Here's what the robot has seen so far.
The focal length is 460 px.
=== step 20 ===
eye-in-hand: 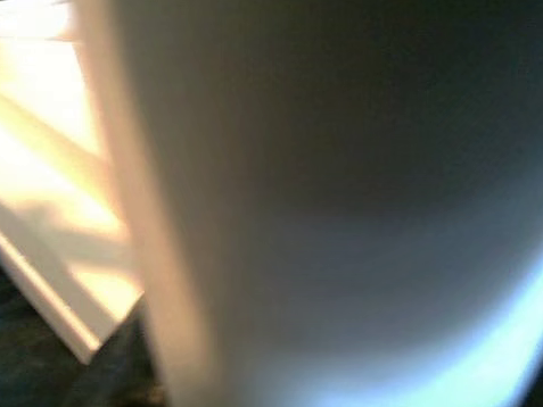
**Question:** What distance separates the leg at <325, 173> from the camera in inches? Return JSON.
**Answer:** {"answer_in": 2.1}

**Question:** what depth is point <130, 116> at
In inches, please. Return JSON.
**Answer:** {"answer_in": 2.5}

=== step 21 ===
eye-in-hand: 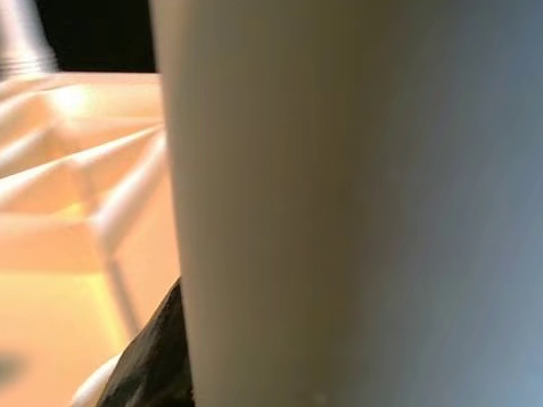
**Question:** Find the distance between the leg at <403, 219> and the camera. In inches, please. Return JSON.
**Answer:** {"answer_in": 1.9}

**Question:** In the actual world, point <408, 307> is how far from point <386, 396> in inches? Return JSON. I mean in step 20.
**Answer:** {"answer_in": 0.6}

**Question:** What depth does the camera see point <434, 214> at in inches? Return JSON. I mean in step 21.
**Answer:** {"answer_in": 1.9}

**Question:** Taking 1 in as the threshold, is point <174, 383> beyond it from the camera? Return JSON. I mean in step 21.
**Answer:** {"answer": true}

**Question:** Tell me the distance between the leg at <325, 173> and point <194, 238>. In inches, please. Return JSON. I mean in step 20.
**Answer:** {"answer_in": 0.8}

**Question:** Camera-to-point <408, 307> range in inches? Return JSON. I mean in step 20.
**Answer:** {"answer_in": 2.3}

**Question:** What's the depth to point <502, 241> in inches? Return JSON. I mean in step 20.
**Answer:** {"answer_in": 2.4}

